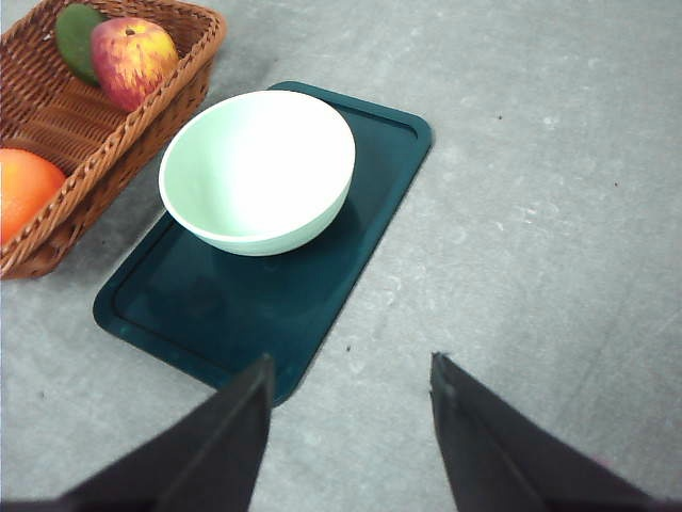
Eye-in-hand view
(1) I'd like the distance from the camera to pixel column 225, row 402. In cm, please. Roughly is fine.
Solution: It's roughly 10 cm from the lens.
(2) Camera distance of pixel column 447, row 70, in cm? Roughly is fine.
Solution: I'd say 45 cm.
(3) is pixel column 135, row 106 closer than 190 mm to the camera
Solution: no
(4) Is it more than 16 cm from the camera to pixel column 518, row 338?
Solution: yes
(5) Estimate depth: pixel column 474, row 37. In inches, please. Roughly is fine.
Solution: Pixel column 474, row 37 sits about 18 in away.
